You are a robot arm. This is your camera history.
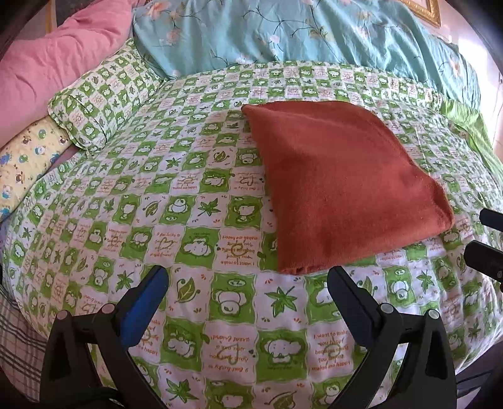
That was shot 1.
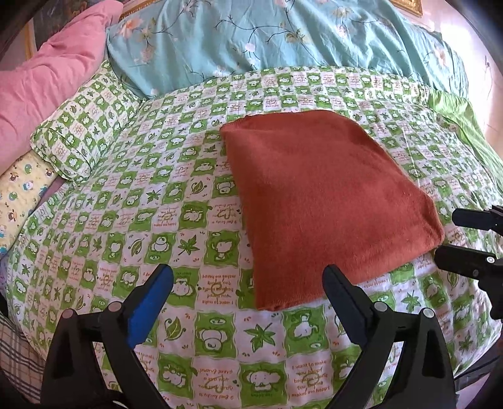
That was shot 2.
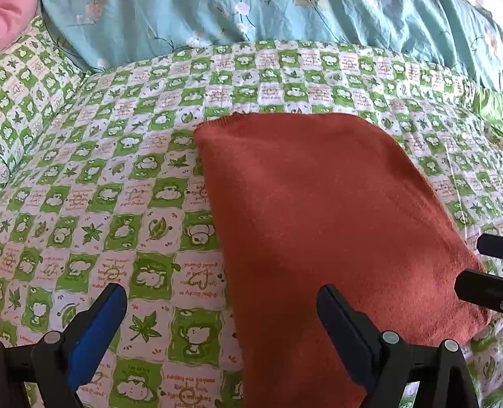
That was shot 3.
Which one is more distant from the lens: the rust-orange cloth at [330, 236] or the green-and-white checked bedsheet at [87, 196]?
The green-and-white checked bedsheet
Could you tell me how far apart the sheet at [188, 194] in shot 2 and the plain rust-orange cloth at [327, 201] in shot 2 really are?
About 0.200 metres
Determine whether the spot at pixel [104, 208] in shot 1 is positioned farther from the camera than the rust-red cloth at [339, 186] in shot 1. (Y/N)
Y
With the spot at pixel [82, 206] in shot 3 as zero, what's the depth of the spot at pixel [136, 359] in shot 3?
About -0.105 metres
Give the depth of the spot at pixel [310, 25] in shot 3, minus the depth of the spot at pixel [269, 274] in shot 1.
0.244 metres
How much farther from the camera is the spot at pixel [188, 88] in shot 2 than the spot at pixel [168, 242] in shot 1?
0.291 metres
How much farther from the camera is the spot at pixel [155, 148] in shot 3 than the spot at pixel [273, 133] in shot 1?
0.084 metres
